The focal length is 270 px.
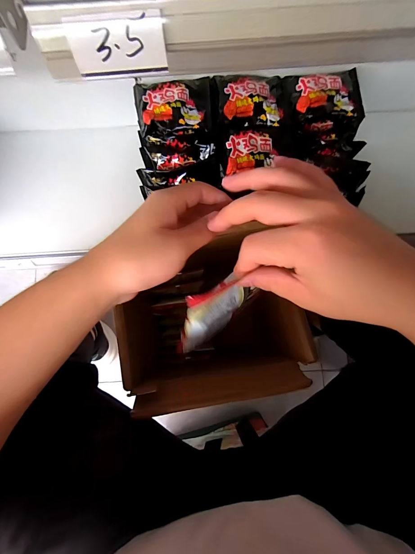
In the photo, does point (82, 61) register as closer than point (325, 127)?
Yes

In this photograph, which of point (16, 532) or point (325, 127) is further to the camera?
point (325, 127)

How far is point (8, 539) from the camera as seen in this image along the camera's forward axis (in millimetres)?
248

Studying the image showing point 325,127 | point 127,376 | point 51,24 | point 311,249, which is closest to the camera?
point 311,249

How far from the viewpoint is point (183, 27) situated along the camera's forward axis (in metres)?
0.20

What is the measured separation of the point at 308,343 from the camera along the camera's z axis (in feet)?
1.34

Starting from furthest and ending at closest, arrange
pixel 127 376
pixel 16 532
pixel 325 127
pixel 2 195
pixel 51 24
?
1. pixel 2 195
2. pixel 325 127
3. pixel 127 376
4. pixel 16 532
5. pixel 51 24

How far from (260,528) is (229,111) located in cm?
65.4

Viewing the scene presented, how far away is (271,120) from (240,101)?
7.4cm

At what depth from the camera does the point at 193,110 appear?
0.56m

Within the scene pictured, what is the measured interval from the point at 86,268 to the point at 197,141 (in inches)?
19.65

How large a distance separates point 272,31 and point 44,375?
326mm

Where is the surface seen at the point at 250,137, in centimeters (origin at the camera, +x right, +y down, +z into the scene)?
(8.6, -28.3, 54.5)

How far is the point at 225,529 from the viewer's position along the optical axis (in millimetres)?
282

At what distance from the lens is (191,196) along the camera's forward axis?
0.24 metres

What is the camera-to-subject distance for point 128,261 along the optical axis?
0.20 m

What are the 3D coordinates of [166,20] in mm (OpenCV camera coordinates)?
(-29, -181, 189)

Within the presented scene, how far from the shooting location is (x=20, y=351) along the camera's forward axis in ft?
0.61

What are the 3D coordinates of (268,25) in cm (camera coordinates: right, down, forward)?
(4.8, -19.6, 21.0)

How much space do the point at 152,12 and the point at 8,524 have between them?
0.44 meters

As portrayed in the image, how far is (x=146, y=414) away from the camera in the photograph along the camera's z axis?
381 mm

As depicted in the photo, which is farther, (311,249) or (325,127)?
(325,127)

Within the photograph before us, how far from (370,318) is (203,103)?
0.56 m
